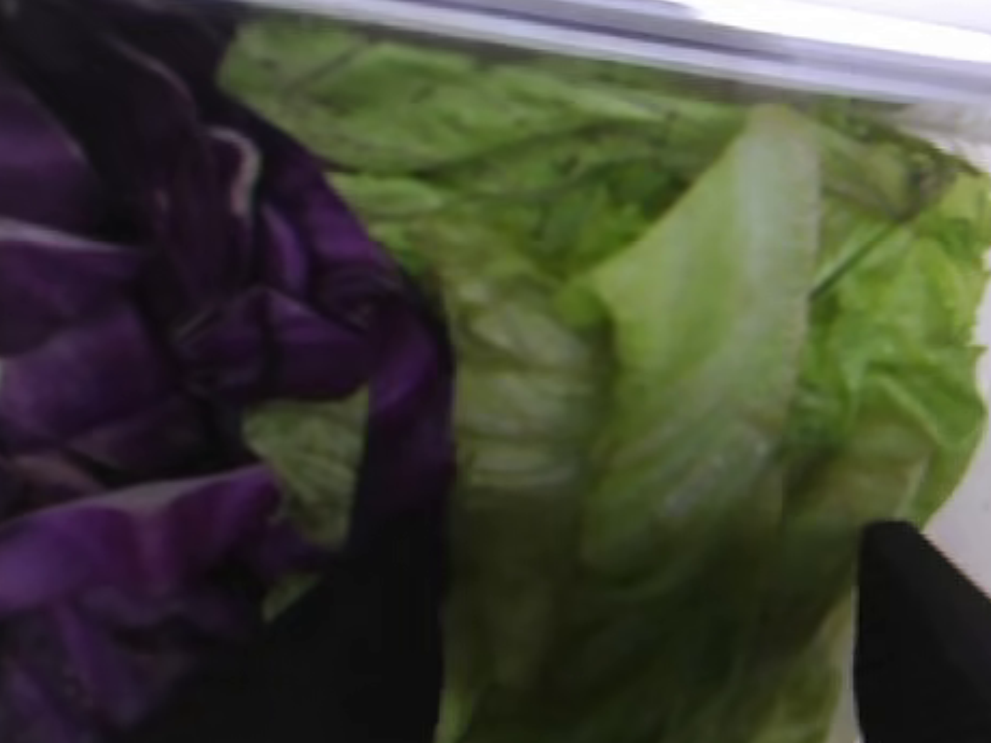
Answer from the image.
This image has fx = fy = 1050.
Please estimate the fingertips' distance from the light green lettuce located at [688, 369]. Roughly is fine.
1 in
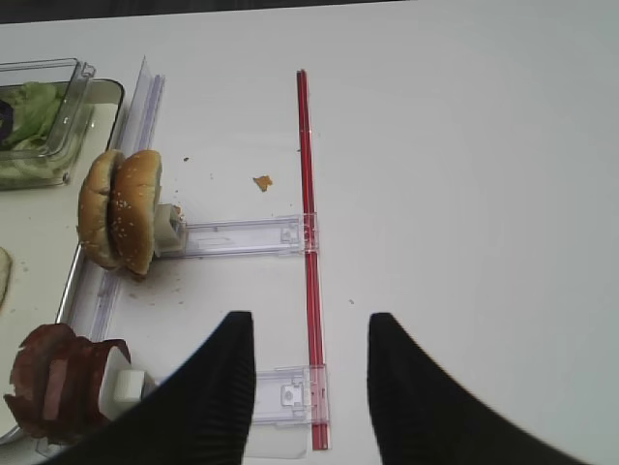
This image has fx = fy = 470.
Please estimate the fingertips' distance from the patties located at [59, 383]. Roughly is fine.
9 in
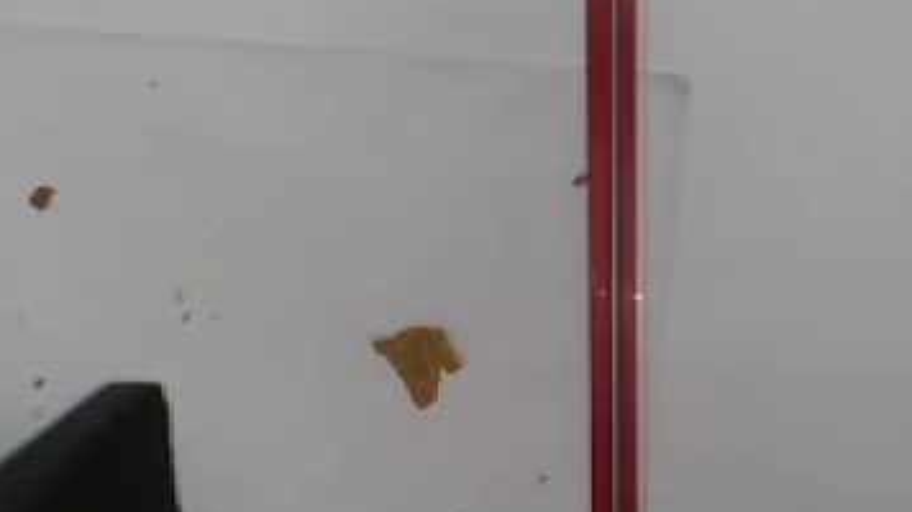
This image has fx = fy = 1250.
Please estimate the fingertips' distance from the bread crumb located at [416, 362]. Roughly is fine.
6 in
